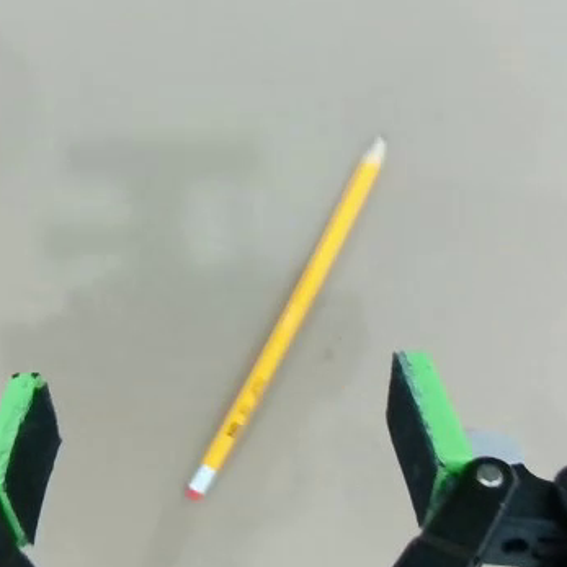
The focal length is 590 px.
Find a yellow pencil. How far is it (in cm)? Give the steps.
Location: (290, 316)
Opposite edges: (194, 499), (384, 141)
Apparent size = √((384 − 194)² + (499 − 141)²) = 405 px
Physical size ≈ 18.8 cm
Distance from the camera = focal length × physical size / apparent size = 590 × 18.8 / 405 = 27.4 cm
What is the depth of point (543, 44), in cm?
27.2
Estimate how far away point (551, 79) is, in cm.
27.4
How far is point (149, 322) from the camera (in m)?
0.251
